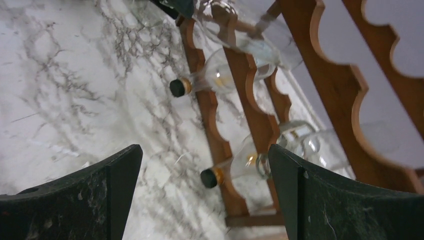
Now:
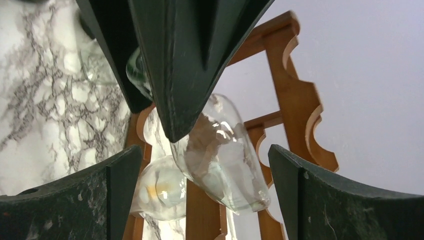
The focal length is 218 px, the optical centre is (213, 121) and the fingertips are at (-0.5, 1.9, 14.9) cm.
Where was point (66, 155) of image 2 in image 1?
[156, 72]
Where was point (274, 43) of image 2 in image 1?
out of view
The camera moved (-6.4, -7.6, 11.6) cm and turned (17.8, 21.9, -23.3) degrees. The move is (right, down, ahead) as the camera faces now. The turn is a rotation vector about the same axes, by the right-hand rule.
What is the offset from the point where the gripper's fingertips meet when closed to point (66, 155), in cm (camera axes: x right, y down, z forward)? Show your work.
In image 1: (156, 72)
Lens distortion: small
Corrected for the turn = (156, 72) rotated by (-17.8, -21.9, 23.3) degrees = (74, 97)
Shift in y = 97 − 155 = -58 px
Pixels from centre = 97 − 121 = -24 px
Depth = (focal length × move down − pixels from centre × move ahead) ÷ shift = (218 × (-7.6) − (-24) × 11.6) ÷ (-58) = (-1656.8 − (-278.4)) ÷ (-58) = -1378.4 ÷ (-58) = 23.8 cm
Right of the camera ≈ -16.3 cm
Down from the camera ≈ 3.8 cm
From the fingertips = (right, down, depth) − fingertips = (-16.3, 3.8, 23.8) − (-0.5, 1.9, 14.9) = (-15.8, 1.9, 8.9) cm
Is that point where the fingertips would close? no
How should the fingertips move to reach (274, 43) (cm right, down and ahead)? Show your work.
In image 1: out of view, so can't triangulate
Depth by eye ≈ 24.9 cm
Right of the camera ≈ 7.1 cm
Down from the camera ≈ -9.0 cm
From the fingertips = (right, down, depth) − fingertips = (7.1, -9.0, 24.9) − (-0.5, 1.9, 14.9) = (7.6, -10.9, 10.0) cm
Is that point where the fingertips would close? no
